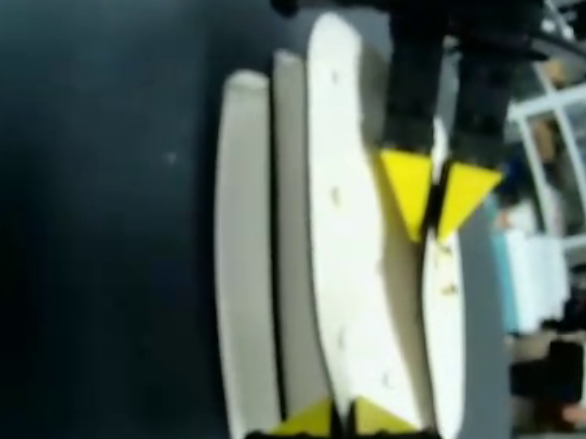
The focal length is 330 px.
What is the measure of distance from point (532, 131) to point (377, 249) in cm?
281.4

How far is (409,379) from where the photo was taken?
0.404 ft

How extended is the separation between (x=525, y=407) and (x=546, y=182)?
2.404 metres

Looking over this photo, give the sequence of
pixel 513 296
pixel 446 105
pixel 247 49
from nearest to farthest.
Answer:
pixel 247 49, pixel 446 105, pixel 513 296

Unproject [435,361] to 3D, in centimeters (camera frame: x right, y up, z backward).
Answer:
(6.6, -6.5, -13.3)

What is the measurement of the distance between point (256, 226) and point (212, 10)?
0.147 metres

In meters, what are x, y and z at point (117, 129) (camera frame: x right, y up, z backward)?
(-0.076, 0.041, -0.126)

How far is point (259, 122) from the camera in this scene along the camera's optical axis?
0.167 meters

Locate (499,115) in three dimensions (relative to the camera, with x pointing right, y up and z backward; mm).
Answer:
(86, 49, -119)

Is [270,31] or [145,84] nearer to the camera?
[145,84]

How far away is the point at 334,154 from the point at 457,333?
12.5 centimetres

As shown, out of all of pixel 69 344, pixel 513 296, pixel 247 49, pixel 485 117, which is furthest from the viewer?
pixel 513 296

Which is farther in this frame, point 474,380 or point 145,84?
point 474,380

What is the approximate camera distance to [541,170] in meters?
2.007

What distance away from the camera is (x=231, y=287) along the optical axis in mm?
139

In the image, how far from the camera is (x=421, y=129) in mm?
129

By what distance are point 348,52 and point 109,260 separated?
133 millimetres

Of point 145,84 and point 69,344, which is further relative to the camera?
point 145,84

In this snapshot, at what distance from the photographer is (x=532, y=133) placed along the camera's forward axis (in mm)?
2100

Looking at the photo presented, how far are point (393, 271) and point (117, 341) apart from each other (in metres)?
0.112

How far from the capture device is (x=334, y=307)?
0.329ft

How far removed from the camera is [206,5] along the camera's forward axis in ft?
0.580

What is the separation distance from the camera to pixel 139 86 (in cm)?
13.8
